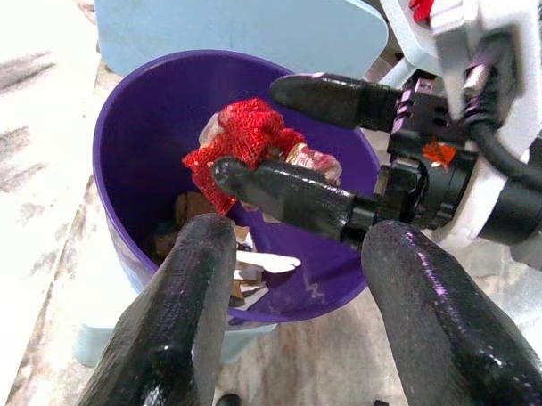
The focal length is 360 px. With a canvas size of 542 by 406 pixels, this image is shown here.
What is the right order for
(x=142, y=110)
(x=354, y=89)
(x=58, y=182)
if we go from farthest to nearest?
(x=58, y=182) > (x=142, y=110) > (x=354, y=89)

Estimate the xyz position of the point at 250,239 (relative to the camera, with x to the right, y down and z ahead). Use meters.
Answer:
(-0.032, 0.057, 0.576)

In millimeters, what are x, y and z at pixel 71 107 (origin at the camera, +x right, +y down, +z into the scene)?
(-509, -245, 927)

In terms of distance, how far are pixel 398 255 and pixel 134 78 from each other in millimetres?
296

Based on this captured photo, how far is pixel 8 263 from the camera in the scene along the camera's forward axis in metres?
0.71

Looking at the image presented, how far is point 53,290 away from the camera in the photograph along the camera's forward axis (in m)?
0.72

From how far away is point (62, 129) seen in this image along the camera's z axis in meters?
0.89

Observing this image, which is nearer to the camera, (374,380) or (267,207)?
(267,207)

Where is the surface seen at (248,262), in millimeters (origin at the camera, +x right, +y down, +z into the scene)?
(-32, 84, 514)

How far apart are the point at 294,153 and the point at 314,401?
0.80m

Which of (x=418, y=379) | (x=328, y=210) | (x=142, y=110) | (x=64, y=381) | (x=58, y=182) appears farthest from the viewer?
(x=58, y=182)

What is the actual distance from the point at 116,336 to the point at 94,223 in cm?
83.1

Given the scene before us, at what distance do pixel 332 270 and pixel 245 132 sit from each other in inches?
10.99

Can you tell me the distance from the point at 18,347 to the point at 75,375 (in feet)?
0.37

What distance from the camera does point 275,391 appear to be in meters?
0.79

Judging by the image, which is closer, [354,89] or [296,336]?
[354,89]

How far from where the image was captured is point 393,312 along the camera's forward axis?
0.266 feet

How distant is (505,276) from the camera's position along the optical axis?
50.30 inches

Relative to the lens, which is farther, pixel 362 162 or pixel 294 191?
pixel 362 162

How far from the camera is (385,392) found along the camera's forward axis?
2.910 ft

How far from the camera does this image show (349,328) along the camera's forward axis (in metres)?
0.93

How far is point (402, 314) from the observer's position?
0.08 metres

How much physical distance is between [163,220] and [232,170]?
411 mm
